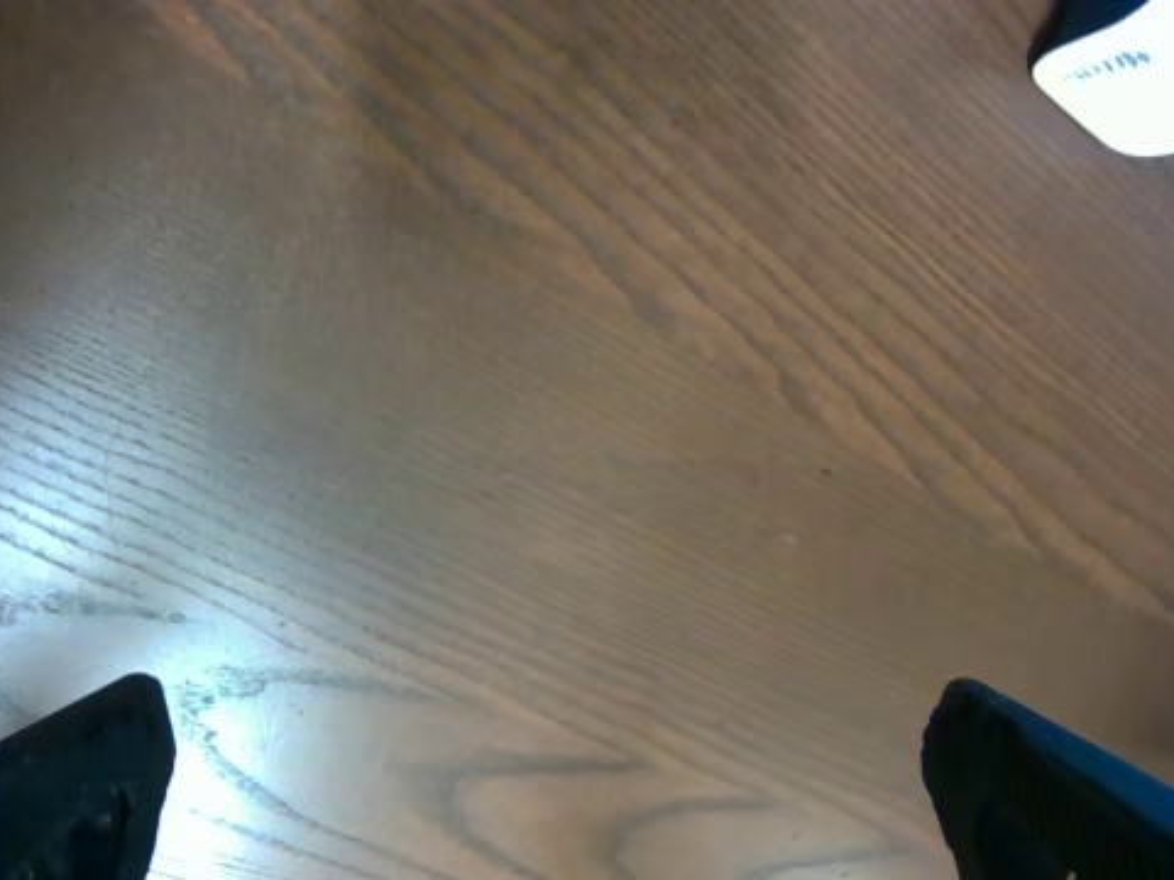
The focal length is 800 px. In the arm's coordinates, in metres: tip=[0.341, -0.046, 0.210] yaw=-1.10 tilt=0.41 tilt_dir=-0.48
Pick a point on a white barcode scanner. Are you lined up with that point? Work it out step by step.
White barcode scanner: pixel (1170, 72)
Going straight down, the gripper lands at: (343, 408)
Gap right in the picture ≈ 0.326 m
Gap up in the picture ≈ 0.134 m
Picture right, in the arm's axes = (cos(yaw), sin(yaw)) = (cos(-1.10), sin(-1.10)) = (0.454, -0.891)
Picture up, in the arm's axes = (-sin(yaw), cos(yaw)) = (0.891, 0.454)
Move = gap right × picture right + gap up × picture up = 0.326 × (0.454, -0.891) + 0.134 × (0.891, 0.454) = (0.267, -0.230) m
Goal = tip + move = (0.341, -0.046) + (0.267, -0.230) = (0.608, -0.276) m
Length of the move = √(0.267² + (-0.230)²) = 0.352 m
Lined up (within 0.02 m)? 0.352 ≥ 0.02, so no
